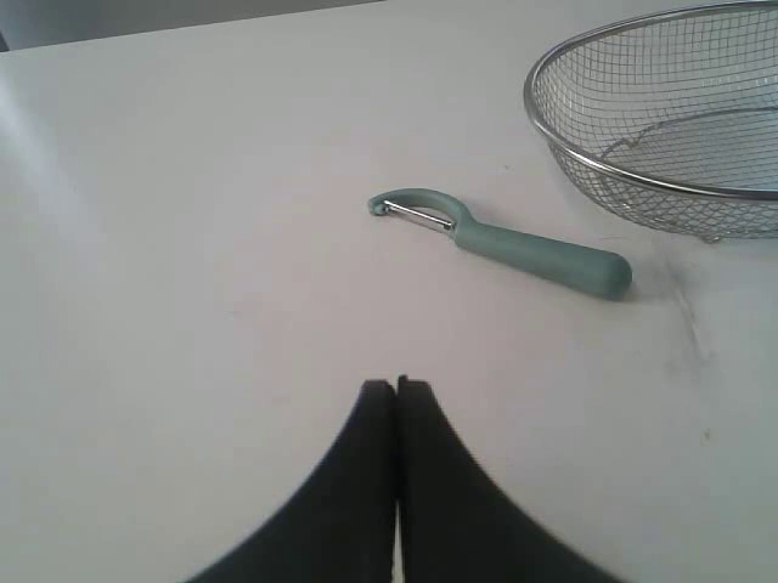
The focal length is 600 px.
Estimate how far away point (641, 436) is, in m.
0.25
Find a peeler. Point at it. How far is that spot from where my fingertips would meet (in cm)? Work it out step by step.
Where the fingertips would meet: pixel (395, 423), depth ≈ 12.0 cm
Peeler: pixel (517, 243), depth ≈ 32.4 cm
Ahead = object depth − fingertip depth = 32.4 − 12.0 = 20.4 cm
Right of the fingertips ≈ 6.9 cm
Down from the fingertips ≈ -4.3 cm
Distance = √(ahead² + right² + down²) = √(20.4² + 6.9² + (-4.3)²) = 22.0 cm
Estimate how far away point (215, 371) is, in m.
0.29
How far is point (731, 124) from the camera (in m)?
0.40
